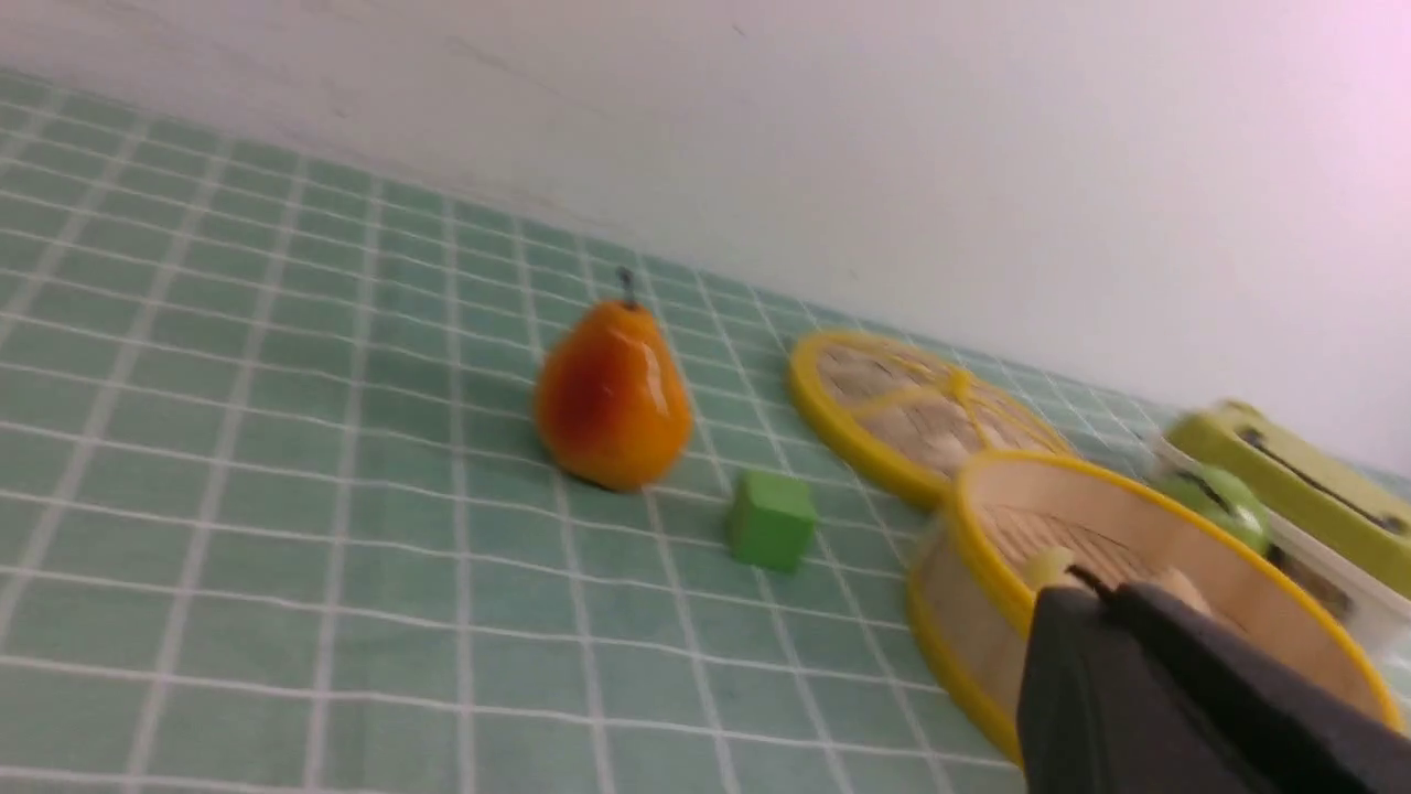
how wide would u say the pear at <610, 393> is
Use a full sentence.
Answer: The estimated width of the pear at <610, 393> is 7.2 centimeters.
Of the green apple at <1207, 489> and the green cube at <772, 514>, which lies nearer to the camera? Use a full sentence.
Answer: Of the green apple at <1207, 489> and the green cube at <772, 514>, nearest the camera position is the green cube.
will need to grip the green cube at <772, 514>, how wide is it
Use a full sentence.
Answer: A gripper closing on the green cube at <772, 514> needs an opening of about 4.0 centimeters.
